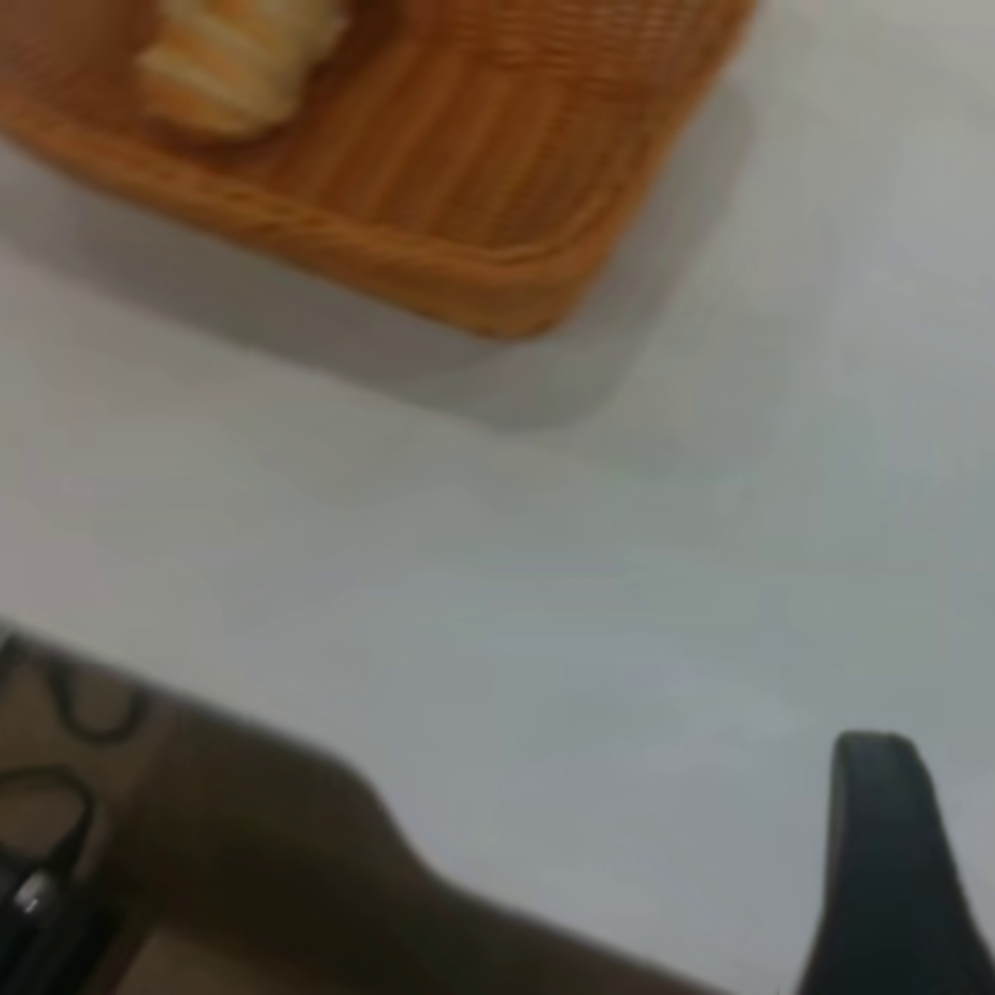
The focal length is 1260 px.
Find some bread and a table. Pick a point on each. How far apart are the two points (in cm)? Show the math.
Bread: at (235, 63), depth ≈ 50.7 cm
Table: at (979, 413), depth ≈ 50.1 cm
Difference in the image plane ≈ 32.7 cm
Depth difference = 50.7 - 50.1 = 0.6 cm
Straight-line distance = sqrt(difference in the image plane^2 + depth difference^2) = sqrt(32.7^2 + 0.6^2) = 32.7 cm
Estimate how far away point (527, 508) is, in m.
0.48
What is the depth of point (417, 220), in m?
0.53
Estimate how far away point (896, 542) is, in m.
0.47
